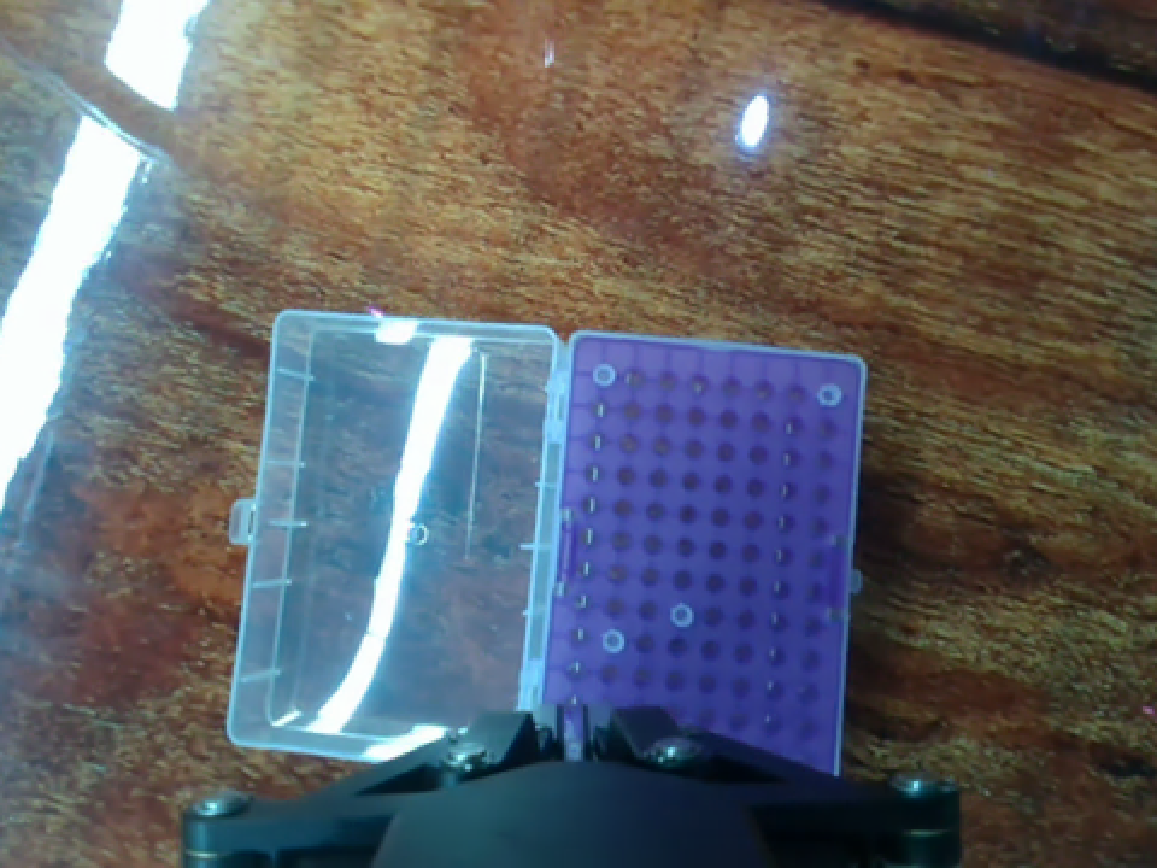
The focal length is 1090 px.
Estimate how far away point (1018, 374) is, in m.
0.346
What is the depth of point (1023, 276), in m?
0.348
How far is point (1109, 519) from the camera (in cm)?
34.4
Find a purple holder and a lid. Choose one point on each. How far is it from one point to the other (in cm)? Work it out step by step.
Purple holder: pixel (714, 425), depth ≈ 29.8 cm
Lid: pixel (394, 526), depth ≈ 33.8 cm
Gap across the image ≈ 10.0 cm
Depth gap = 33.8 − 29.8 = 4.0 cm
Straight-line distance = √(gap across the image² + depth gap²) = √(10.0² + 4.0²) = 10.8 cm
